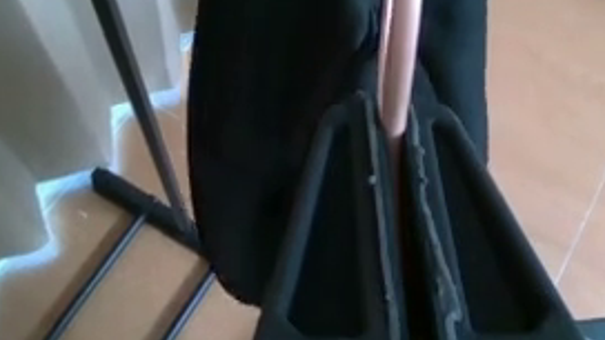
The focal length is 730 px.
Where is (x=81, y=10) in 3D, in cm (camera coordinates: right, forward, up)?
(-33.1, 110.2, 24.2)

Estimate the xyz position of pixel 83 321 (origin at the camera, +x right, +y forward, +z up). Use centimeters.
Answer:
(-36.5, 124.0, -25.1)

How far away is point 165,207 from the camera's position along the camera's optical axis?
1307 mm

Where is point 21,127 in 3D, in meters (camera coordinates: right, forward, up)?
(-0.424, 1.117, 0.065)

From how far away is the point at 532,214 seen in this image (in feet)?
4.413

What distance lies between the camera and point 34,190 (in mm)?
1258

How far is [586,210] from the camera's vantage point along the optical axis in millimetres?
1354

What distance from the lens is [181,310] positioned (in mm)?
1233

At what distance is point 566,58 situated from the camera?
1493mm

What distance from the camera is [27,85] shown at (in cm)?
102.8

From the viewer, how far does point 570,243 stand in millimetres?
1325

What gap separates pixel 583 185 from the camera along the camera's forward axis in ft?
4.509
